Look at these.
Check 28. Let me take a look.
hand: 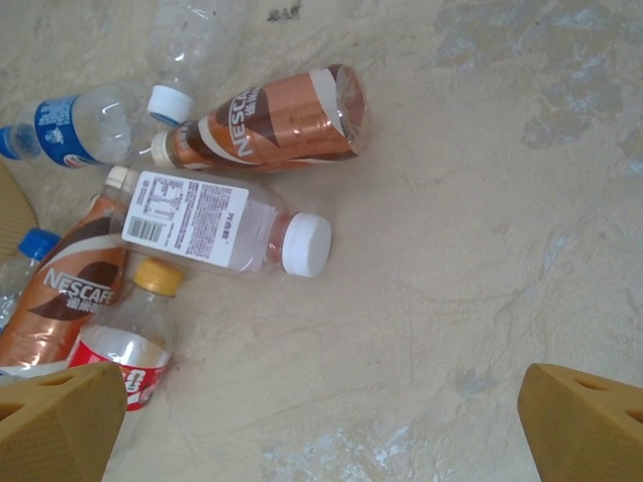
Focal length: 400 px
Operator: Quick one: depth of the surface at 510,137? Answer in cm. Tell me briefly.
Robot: 25 centimetres from the camera.
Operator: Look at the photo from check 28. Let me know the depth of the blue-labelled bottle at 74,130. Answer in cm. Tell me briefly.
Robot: Approximately 30 centimetres.
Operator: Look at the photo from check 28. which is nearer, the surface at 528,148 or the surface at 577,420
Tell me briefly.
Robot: the surface at 577,420
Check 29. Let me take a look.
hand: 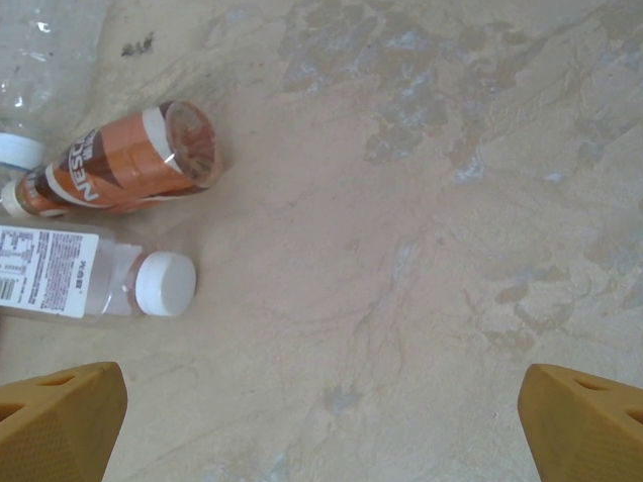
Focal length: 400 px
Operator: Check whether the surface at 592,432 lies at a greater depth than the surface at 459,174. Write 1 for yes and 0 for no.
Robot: 0
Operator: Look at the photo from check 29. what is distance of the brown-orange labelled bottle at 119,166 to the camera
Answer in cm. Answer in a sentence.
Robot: The brown-orange labelled bottle at 119,166 sits about 23 centimetres away.
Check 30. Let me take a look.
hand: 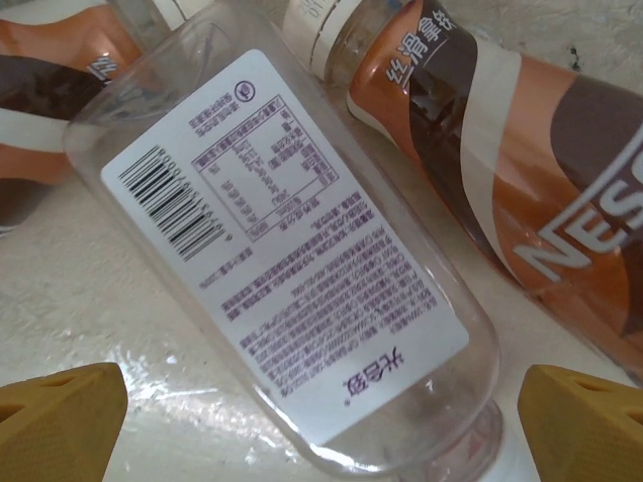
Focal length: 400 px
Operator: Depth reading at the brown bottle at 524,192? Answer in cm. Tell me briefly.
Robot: 9 centimetres, roughly.
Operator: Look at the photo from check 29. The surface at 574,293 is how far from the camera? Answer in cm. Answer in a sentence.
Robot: I'd estimate 22 centimetres.
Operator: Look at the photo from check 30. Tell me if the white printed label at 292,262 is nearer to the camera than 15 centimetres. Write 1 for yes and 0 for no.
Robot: 1
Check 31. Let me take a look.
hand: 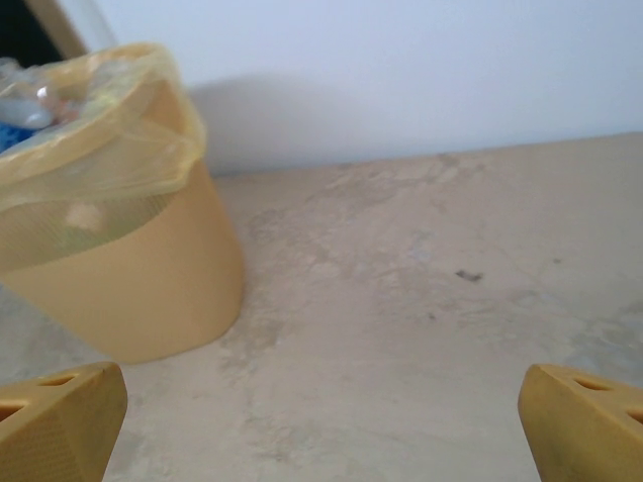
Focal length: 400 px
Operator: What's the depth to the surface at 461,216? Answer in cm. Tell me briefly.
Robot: About 56 centimetres from the camera.
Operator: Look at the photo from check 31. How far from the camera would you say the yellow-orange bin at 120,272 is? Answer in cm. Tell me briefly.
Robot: Roughly 39 centimetres.
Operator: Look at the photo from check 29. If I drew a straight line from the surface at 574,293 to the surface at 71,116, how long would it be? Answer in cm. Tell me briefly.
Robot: Roughly 37 centimetres.
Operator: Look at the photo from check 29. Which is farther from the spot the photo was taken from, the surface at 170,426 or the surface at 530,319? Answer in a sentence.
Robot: The surface at 170,426 sits farther back.
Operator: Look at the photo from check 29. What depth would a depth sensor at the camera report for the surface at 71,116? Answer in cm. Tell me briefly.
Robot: Looks like 31 centimetres.
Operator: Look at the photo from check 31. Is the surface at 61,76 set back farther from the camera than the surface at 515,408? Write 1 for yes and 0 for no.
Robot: 1
